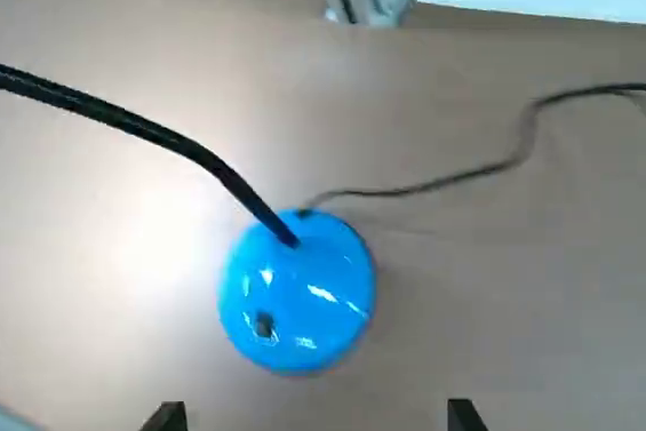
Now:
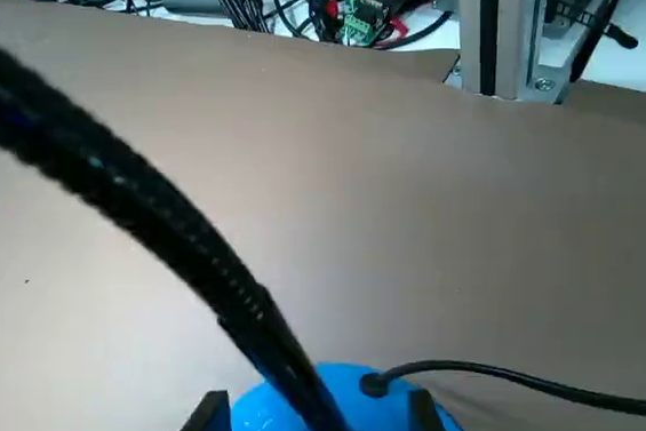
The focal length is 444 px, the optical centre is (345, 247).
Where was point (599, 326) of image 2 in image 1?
[416, 161]
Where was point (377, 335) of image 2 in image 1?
[305, 190]
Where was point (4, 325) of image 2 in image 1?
[81, 234]
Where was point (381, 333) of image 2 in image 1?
[306, 188]
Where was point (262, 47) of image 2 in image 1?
out of view
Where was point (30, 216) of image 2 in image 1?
[64, 163]
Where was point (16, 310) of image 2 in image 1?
[84, 224]
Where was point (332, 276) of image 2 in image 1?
[274, 162]
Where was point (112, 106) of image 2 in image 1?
[89, 68]
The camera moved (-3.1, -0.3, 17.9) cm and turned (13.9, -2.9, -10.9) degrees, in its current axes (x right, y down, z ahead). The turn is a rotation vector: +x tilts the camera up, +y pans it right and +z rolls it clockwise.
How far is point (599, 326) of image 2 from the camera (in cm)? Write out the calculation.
Same point in image 1: (416, 161)
Lens distortion: small
With the camera's turn undone = (416, 161) rotated by (-13.9, 2.9, 10.9) degrees = (443, 286)
Parallax in x = 443 - 599 = -156 px
Pixels from centre = 443 - 345 = 98 px
Depth = (focal length * move right - pixels from centre * move ahead) / parallax = (444 * (-3.1) - 98 * 17.9) / (-156) = (-1376.4 - 1754.2) / (-156) = -3130.6 / (-156) = 20.1 cm
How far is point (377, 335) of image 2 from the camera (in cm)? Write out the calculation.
Same point in image 1: (305, 190)
Lens distortion: small
With the camera's turn undone = (305, 190) rotated by (-13.9, 2.9, 10.9) degrees = (329, 293)
Parallax in x = 329 - 377 = -48 px
Pixels from centre = 329 - 345 = -16 px
Depth = (focal length * move right - pixels from centre * move ahead) / parallax = (444 * (-3.1) - (-16) * 17.9) / (-48) = (-1376.4 - (-286.4)) / (-48) = -1090 / (-48) = 22.7 cm
